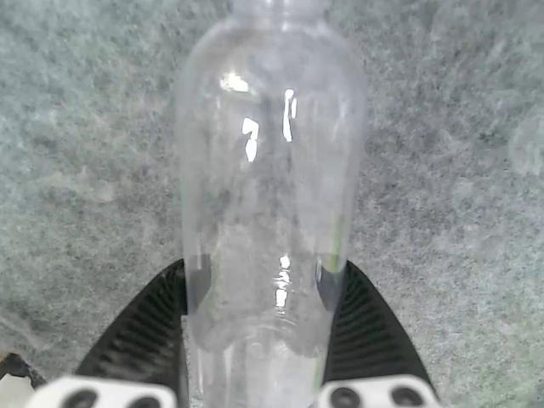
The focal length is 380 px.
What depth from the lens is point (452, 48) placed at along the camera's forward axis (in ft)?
0.45

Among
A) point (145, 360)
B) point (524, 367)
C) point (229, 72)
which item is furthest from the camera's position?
point (524, 367)

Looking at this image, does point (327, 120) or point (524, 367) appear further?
point (524, 367)

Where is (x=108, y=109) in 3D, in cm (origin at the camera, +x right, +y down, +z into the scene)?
(-5.9, -3.3, 13.2)

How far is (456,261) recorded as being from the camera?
0.550ft

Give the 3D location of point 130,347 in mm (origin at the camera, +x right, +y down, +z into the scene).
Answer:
(-34, 32, 87)

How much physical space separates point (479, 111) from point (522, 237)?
62 millimetres

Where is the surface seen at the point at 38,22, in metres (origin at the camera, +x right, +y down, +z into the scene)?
(-0.076, -0.058, 0.121)

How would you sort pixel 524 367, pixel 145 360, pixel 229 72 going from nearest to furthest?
pixel 145 360
pixel 229 72
pixel 524 367

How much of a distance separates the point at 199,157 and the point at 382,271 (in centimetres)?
9.2

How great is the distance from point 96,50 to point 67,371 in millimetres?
133

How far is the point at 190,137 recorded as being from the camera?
12.9cm

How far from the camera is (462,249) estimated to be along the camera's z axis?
16.6 centimetres

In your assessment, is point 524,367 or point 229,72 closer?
point 229,72

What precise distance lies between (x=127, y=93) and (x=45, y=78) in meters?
0.03

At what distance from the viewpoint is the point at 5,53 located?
123 mm

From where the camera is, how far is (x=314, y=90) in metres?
0.12

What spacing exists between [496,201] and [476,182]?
14 mm

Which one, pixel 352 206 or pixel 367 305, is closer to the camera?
pixel 367 305

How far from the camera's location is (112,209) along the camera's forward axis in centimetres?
14.4

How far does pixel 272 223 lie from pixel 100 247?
0.07 m

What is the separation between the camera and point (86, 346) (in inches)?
6.45

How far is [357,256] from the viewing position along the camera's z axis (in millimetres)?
162
